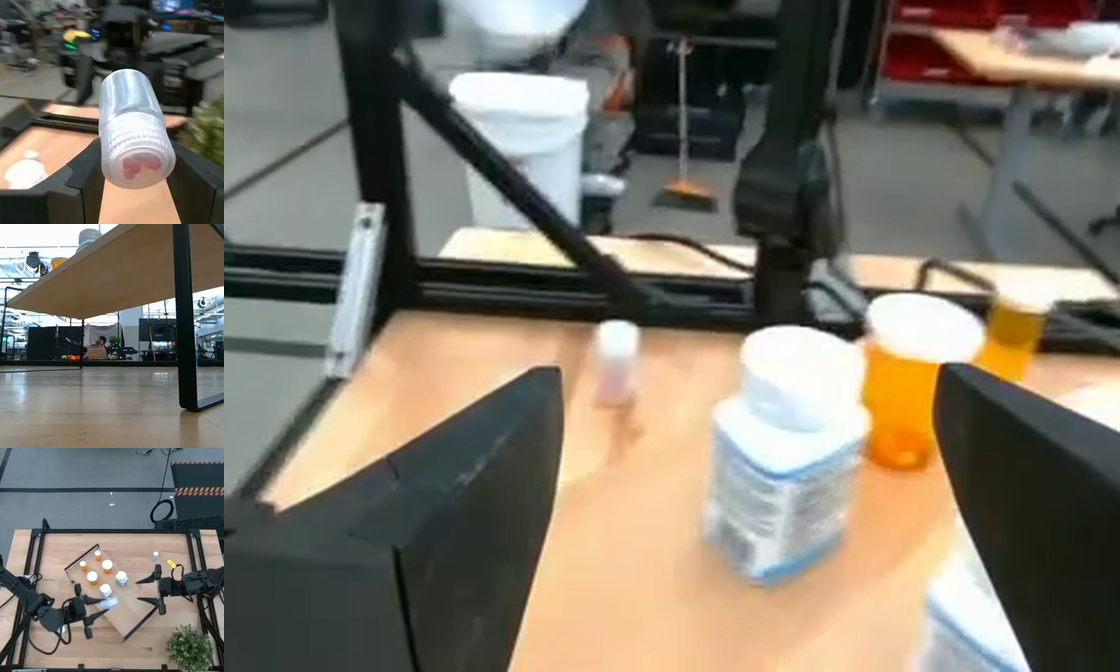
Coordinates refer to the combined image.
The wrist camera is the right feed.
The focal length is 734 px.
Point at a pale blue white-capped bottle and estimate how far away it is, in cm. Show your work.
Position in the image: (785, 451)
Opposite edges: (779, 584), (797, 328)
Size in the image = √((797 - 779)² + (584 - 328)²) = 257 px
True size ≈ 9.0 cm
Depth = focal length · true size / size in the image = 734 · 9.0 / 257 = 25.7 cm
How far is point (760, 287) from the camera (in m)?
0.673
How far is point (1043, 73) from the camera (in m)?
2.315
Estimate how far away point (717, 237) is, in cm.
277.6
